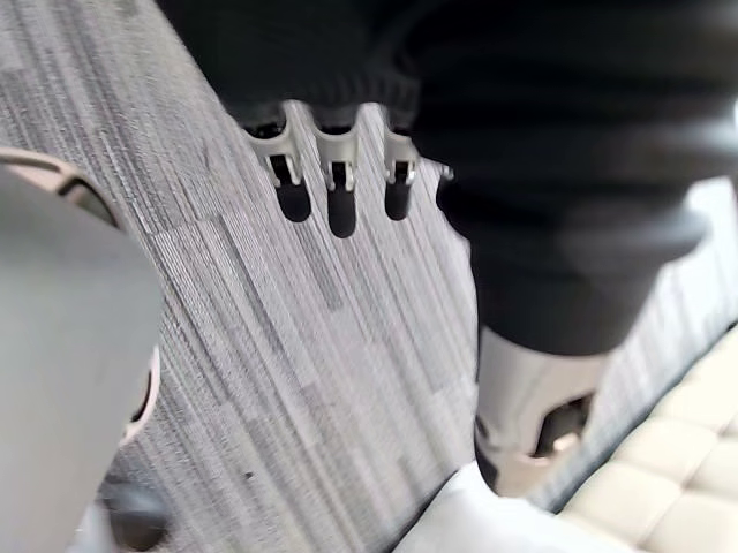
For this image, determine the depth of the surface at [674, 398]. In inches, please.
Roughly 39.7in from the viewpoint.
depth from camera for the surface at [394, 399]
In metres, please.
Looks like 0.726m.
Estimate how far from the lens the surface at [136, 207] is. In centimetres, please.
About 51.6cm from the camera.
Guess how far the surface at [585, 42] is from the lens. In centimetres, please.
That's 4.3cm.
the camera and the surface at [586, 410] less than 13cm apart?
Yep
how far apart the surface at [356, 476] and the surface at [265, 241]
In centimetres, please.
48.4cm or so.
